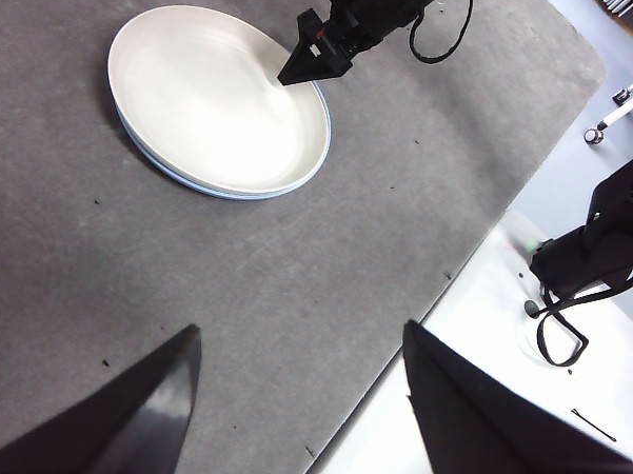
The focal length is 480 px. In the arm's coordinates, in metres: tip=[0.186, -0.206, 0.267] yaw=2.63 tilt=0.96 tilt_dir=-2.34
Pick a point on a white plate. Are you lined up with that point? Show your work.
White plate: pixel (205, 107)
Spot straight below the gripper: (179, 450)
Gap right in the picture ≈ -0.017 m, after correcting for the viewing angle (in raw pixels, the point is right of the landing spot)
Gap up in the picture ≈ 0.286 m
Picture right, in the arm's axes = (cos(yaw), sin(yaw)) = (cos(2.63), sin(2.63)) = (-0.872, 0.490)
Picture up, in the arm's axes = (-sin(yaw), cos(yaw)) = (-0.490, -0.872)
Move = gap right * picture right + gap up * picture up = -0.017 * (-0.872, 0.490) + 0.286 * (-0.490, -0.872) = (-0.125, -0.258) m
New position = tip + move = (0.186, -0.206) + (-0.125, -0.258) = (0.061, -0.464) m
Length of the move = sqrt((-0.125)^2 + (-0.258)^2) = 0.287 m
Lined up (within 0.02 m)? 0.287 >= 0.02, so no
